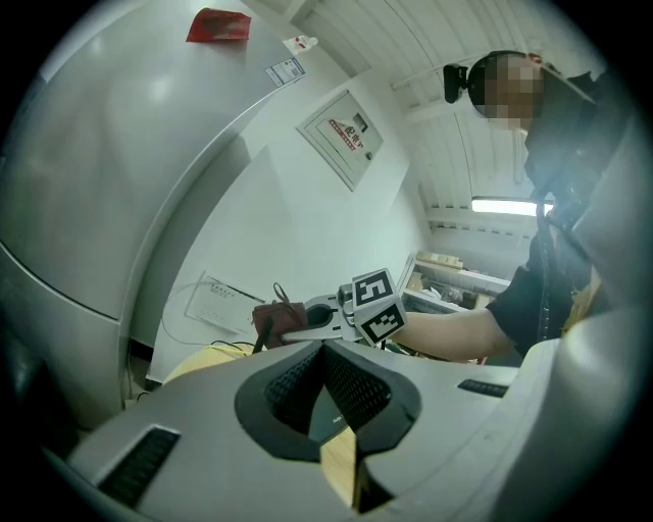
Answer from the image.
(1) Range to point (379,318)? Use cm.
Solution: 17.9 centimeters.
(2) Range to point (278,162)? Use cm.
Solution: 60.6 centimeters.
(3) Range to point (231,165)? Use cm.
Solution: 64.3 centimeters.
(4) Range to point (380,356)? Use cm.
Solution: 7.9 centimeters.
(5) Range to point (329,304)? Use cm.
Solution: 25.9 centimeters.
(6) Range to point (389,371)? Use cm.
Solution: 6.1 centimeters.
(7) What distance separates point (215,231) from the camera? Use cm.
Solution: 53.1 centimeters.
